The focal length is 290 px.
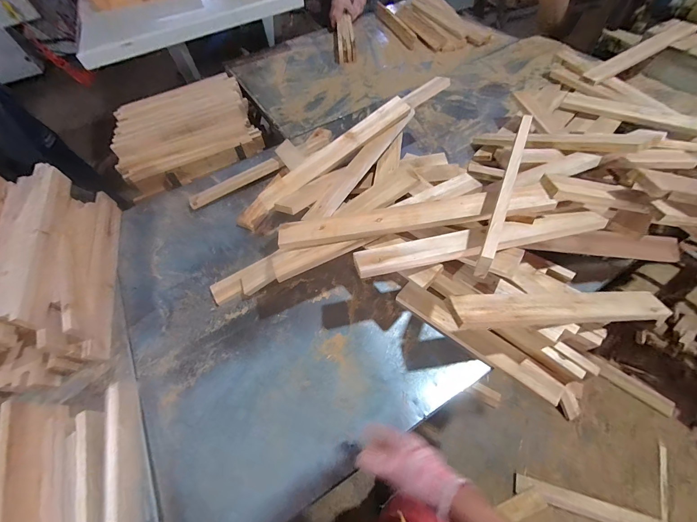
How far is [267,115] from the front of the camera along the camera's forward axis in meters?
1.239

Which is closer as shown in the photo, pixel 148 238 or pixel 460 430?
pixel 148 238

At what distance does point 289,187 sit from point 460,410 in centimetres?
112.4

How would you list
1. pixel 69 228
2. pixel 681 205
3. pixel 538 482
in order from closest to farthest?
1. pixel 681 205
2. pixel 69 228
3. pixel 538 482

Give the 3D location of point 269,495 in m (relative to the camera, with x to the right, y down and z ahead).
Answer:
(-0.149, 0.441, 0.550)

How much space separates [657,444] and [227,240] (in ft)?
6.125

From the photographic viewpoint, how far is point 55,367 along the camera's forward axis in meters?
0.703

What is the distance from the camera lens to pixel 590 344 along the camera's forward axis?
0.629 m

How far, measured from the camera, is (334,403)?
0.620 meters

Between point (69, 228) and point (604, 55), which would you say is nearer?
point (69, 228)

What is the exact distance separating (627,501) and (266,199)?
1.651 m

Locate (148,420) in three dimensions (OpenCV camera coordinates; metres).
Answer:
(-0.437, 0.349, 0.640)

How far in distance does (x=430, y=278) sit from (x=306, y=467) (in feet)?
1.427

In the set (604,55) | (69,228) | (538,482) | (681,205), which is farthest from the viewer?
(604,55)

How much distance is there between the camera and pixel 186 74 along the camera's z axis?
5.911 ft

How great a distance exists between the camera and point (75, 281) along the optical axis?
2.455 ft

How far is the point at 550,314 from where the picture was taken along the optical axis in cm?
54.6

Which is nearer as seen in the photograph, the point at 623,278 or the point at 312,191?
the point at 312,191

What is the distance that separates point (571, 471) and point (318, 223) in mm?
1387

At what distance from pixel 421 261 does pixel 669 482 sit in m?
1.522

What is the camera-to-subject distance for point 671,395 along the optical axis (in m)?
1.295

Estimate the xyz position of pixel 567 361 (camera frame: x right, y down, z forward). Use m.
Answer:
(0.446, 0.205, 0.595)

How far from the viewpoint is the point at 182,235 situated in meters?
0.903
